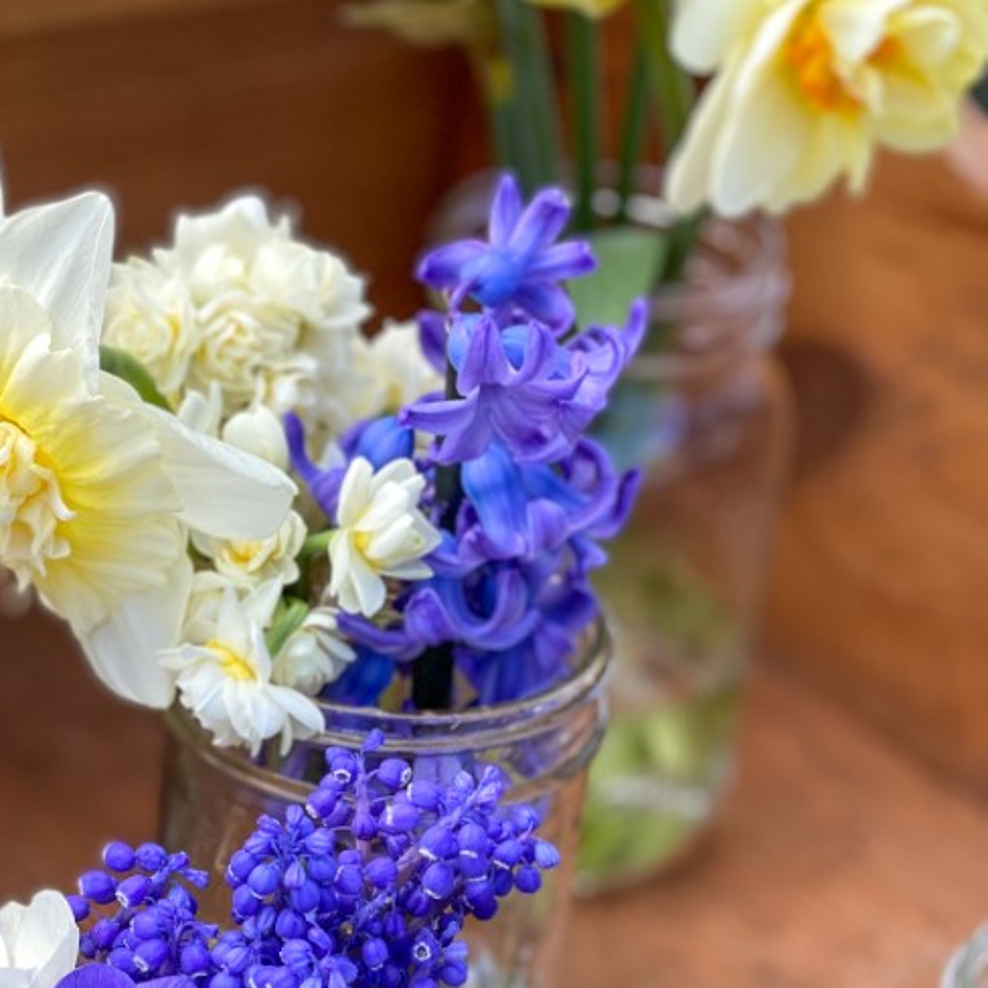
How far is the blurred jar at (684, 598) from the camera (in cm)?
90.7
